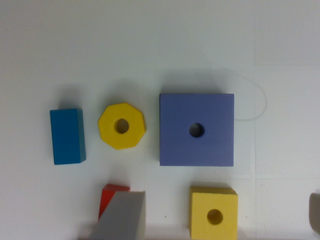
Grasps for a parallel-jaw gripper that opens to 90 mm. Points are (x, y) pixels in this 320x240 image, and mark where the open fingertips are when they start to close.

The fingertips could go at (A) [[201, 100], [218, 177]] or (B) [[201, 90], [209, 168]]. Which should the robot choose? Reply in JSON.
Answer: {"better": "B", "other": "finger_hits_object"}

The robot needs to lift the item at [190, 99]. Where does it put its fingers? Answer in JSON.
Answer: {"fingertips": [[156, 128], [234, 128]]}

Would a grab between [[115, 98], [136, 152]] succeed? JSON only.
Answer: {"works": true}

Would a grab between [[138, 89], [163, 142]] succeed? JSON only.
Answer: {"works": false, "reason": "slips"}

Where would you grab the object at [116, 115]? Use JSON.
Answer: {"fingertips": [[115, 95], [132, 156]]}

